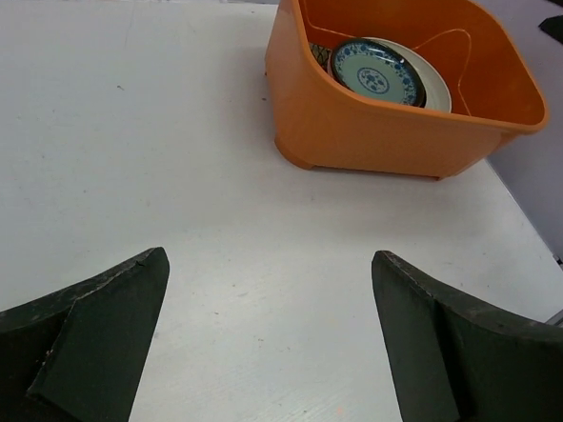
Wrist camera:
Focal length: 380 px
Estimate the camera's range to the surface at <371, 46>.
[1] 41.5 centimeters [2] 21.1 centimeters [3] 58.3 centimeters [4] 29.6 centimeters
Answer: 3
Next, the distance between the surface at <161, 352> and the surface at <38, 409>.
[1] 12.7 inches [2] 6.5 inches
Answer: 1
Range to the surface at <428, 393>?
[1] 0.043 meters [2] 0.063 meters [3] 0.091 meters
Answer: 3
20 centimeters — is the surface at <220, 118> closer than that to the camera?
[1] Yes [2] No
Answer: 2
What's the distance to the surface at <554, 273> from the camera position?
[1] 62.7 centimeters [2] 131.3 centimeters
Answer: 1
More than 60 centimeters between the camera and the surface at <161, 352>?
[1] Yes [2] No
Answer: 2
